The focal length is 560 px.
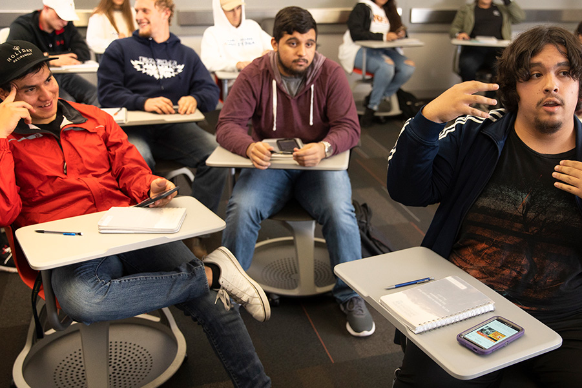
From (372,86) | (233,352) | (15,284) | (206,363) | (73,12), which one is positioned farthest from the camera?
(372,86)

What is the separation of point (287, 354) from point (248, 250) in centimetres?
42

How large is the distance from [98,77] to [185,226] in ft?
5.44

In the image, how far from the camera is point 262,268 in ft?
8.61

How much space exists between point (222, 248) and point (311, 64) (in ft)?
3.02

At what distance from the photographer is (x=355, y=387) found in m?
1.94

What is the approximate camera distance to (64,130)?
185cm

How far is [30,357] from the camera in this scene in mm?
2035

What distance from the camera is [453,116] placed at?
1.28 metres

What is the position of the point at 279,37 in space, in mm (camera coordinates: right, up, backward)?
(-46, 629, -2254)

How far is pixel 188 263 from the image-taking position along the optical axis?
1744 millimetres

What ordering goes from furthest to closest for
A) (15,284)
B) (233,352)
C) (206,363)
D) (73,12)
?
1. (73,12)
2. (15,284)
3. (206,363)
4. (233,352)

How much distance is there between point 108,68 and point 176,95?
1.19 feet

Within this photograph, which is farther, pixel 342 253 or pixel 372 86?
pixel 372 86

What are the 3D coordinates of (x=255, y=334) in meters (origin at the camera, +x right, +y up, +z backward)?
(-0.14, -0.56, -2.23)

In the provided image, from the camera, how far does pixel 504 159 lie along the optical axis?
1437 mm

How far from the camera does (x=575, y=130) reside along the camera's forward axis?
4.66 feet

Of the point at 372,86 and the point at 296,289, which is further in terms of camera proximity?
the point at 372,86

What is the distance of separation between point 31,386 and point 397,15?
447cm

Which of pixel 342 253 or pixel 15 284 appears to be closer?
pixel 342 253

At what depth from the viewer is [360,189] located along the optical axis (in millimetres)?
3653

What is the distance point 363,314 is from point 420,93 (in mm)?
4358

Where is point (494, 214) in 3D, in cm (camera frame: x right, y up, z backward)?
(53, -5, -142)
